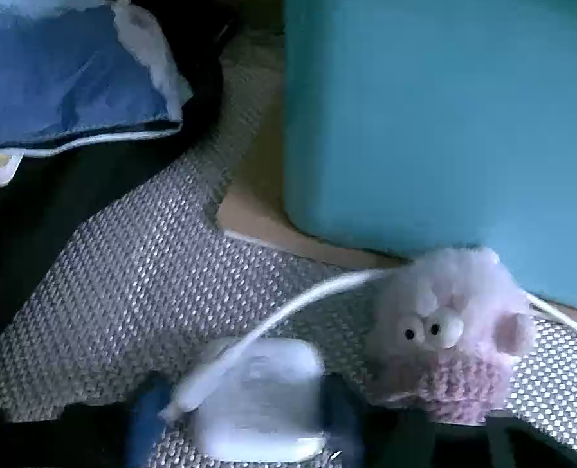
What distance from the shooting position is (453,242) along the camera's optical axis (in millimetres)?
182

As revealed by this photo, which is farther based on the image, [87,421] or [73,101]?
[73,101]

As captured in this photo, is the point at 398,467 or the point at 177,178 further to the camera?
the point at 177,178

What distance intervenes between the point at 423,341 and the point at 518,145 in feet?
0.223

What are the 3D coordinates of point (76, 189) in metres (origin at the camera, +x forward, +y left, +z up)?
(0.190, 0.089, 0.020)

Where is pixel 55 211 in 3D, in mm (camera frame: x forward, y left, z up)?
(182, 95, 11)

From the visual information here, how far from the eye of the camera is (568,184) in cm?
14.1

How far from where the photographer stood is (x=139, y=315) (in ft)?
0.581

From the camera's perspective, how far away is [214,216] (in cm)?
21.3

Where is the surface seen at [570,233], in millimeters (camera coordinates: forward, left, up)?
(158, -106, 2)

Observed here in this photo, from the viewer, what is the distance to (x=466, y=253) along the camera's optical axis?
0.512ft

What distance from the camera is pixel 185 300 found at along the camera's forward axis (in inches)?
7.22

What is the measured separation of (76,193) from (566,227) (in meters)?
0.195

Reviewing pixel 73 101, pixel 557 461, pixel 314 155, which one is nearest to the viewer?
pixel 557 461

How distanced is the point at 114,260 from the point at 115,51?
10.2cm

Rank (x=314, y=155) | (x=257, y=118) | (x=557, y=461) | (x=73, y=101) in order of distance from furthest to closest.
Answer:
(x=257, y=118)
(x=73, y=101)
(x=314, y=155)
(x=557, y=461)

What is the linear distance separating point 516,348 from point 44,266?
7.05 inches

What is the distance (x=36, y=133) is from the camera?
7.18 inches

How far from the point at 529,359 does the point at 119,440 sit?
16.3cm

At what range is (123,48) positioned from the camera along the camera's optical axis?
21.3 centimetres

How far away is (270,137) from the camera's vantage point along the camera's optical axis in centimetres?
24.8

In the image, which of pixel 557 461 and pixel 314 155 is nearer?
pixel 557 461

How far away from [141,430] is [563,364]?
0.173 m
